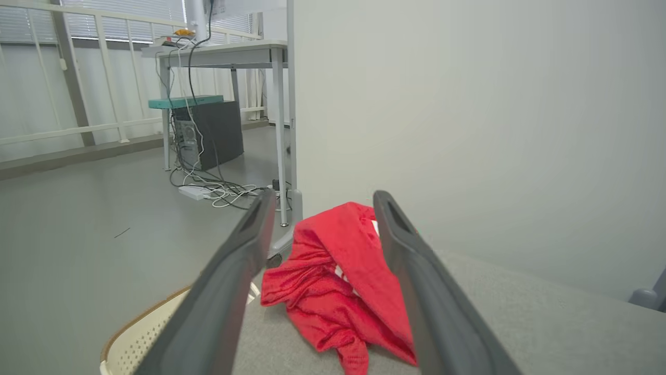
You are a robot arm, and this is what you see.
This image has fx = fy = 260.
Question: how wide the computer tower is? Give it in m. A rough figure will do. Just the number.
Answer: 0.5

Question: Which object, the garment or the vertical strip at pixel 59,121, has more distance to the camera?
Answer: vertical strip

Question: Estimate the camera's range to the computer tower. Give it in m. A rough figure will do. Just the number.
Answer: 1.8

